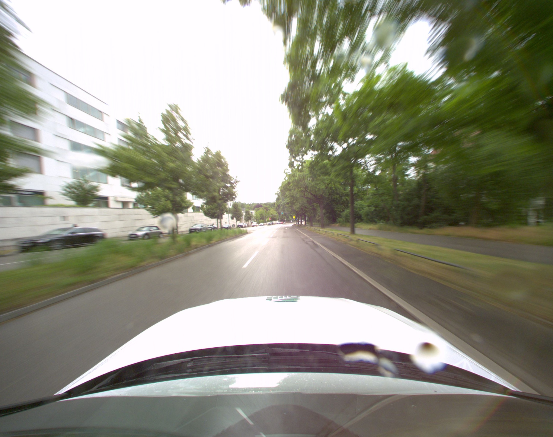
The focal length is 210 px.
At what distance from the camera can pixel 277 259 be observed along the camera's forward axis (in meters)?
7.97

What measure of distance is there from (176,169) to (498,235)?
47.9ft

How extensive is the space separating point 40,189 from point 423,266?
34743mm

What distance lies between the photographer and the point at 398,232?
16.4 metres

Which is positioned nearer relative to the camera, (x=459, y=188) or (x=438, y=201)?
(x=459, y=188)

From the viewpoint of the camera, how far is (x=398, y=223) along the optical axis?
59.8 feet

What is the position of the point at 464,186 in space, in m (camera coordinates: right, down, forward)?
(9.71, -1.61, 10.93)

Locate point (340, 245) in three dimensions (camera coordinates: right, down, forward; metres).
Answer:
(3.27, 1.51, 11.33)

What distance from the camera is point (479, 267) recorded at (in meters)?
4.52

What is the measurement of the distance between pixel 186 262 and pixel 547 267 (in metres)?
9.56

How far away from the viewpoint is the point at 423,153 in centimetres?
450

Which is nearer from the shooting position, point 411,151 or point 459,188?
point 411,151

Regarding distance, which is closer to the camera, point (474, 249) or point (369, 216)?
point (474, 249)

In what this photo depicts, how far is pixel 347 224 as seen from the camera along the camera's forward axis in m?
30.6

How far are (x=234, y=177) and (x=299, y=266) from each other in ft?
50.9

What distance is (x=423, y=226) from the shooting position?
16.9 m

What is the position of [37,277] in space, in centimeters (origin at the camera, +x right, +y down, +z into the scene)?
(-565, 137, 481)

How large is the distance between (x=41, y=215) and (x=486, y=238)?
31848 mm

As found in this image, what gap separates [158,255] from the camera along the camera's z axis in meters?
8.21

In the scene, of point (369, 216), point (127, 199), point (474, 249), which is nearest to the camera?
point (474, 249)

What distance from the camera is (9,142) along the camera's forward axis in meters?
3.93

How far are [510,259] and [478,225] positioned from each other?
8.89 metres

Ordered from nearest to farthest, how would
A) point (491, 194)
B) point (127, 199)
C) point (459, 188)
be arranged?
1. point (491, 194)
2. point (459, 188)
3. point (127, 199)
